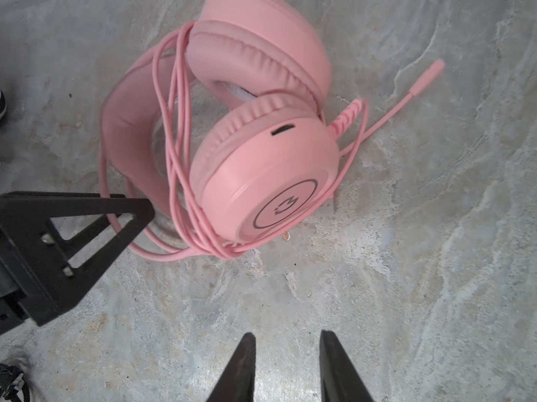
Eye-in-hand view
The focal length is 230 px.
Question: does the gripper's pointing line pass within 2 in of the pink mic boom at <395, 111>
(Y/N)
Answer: N

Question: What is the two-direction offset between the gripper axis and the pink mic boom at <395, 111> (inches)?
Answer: 3.8 in to the right / 3.0 in up

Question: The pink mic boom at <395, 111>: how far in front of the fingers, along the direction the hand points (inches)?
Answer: about 5.9 in

